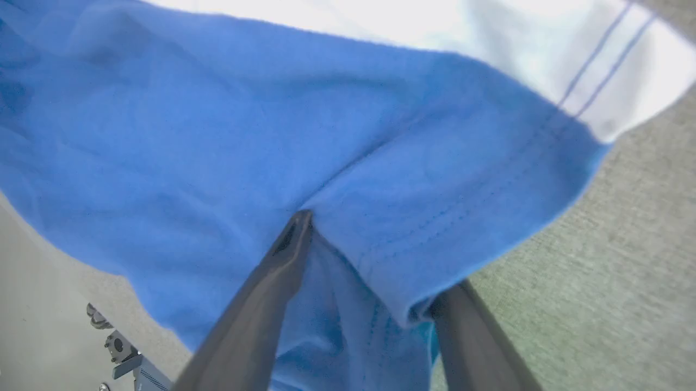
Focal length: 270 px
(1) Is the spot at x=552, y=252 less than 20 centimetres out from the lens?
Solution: Yes.
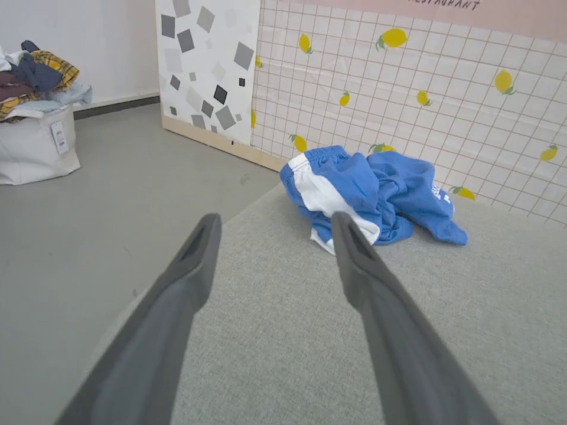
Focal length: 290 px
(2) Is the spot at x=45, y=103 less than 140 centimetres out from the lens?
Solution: Yes.
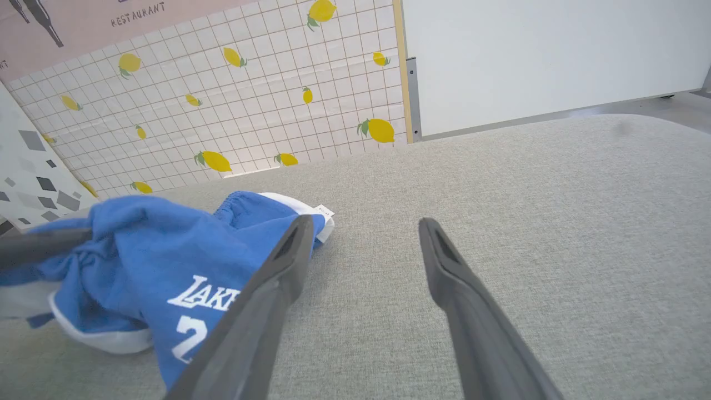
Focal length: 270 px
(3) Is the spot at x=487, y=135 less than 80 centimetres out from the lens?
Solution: Yes.
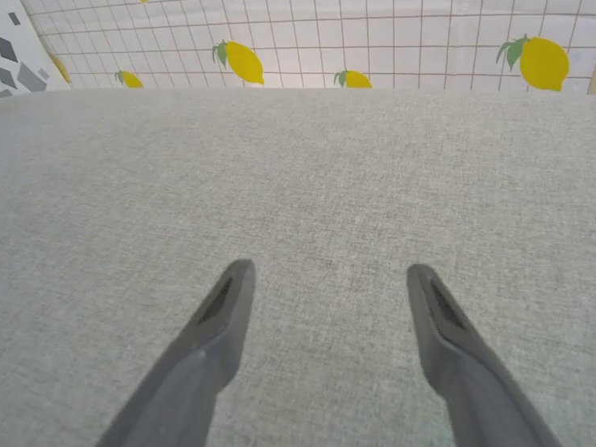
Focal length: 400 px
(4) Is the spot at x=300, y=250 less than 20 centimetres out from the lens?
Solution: Yes.
